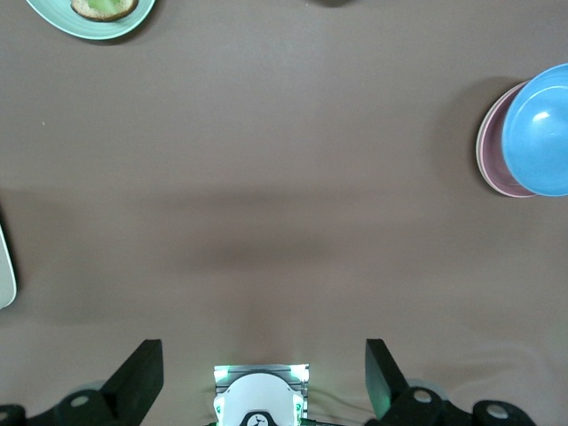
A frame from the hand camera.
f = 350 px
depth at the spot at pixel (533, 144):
59 cm
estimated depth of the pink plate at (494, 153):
59 cm
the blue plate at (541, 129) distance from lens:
58 cm
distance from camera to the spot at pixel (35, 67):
51 cm
